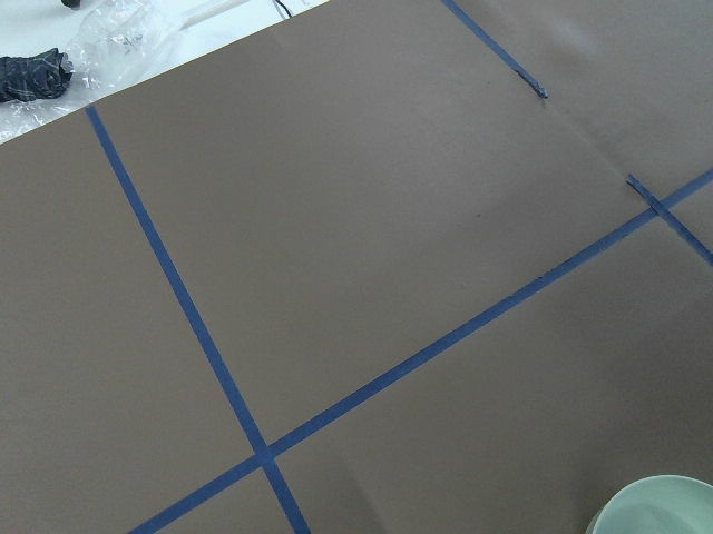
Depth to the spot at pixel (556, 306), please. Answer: Approximately 425 mm.
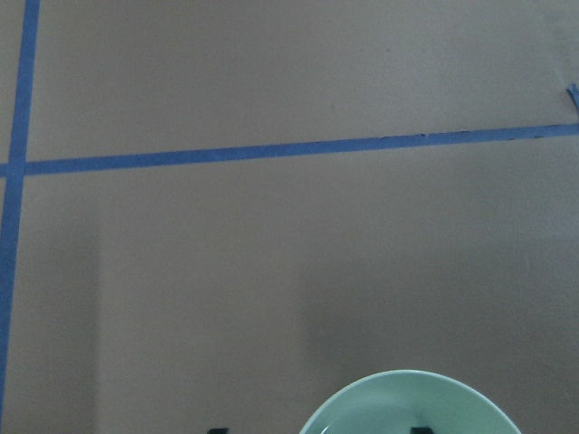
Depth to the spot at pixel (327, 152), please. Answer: Approximately 281 mm.
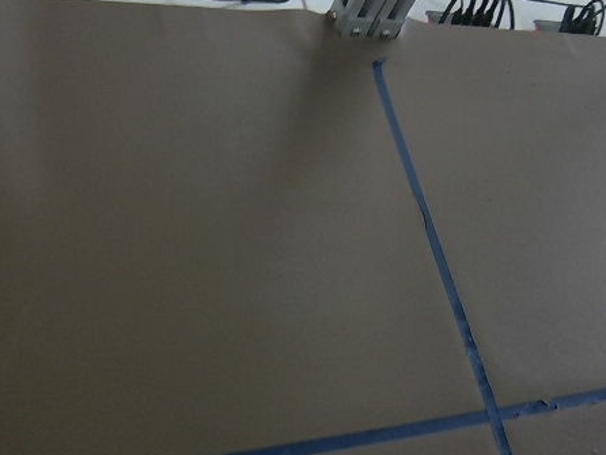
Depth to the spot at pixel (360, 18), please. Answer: Approximately 606 mm.
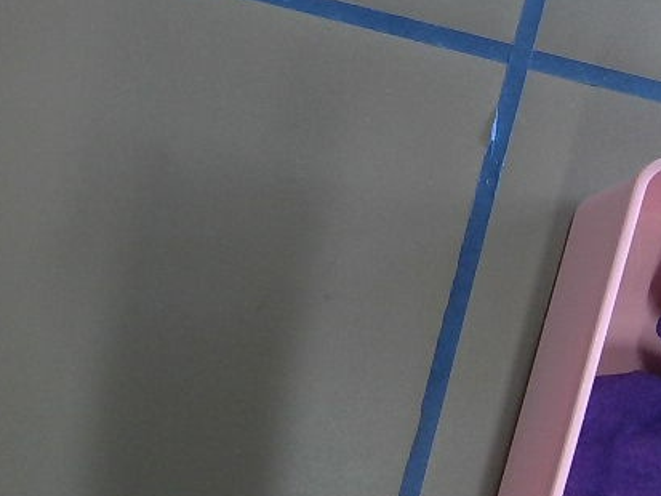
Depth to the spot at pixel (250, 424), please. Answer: Approximately 371 mm.
